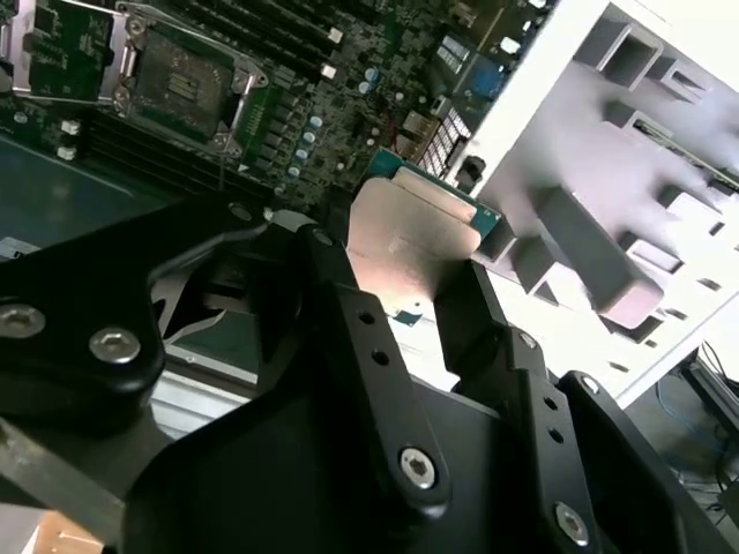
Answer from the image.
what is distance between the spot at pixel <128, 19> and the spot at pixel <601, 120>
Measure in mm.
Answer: 332 millimeters
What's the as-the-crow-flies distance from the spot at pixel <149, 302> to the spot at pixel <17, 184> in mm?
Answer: 308 millimeters
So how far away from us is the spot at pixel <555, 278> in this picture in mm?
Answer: 415 millimeters
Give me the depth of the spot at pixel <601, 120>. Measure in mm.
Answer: 339 millimeters
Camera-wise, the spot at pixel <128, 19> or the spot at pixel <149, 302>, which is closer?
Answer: the spot at pixel <149, 302>
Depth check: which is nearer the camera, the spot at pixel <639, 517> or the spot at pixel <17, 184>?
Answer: the spot at pixel <639, 517>
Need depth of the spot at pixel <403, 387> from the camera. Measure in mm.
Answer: 74 millimeters
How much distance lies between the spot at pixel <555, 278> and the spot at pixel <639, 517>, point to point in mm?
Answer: 355 millimeters
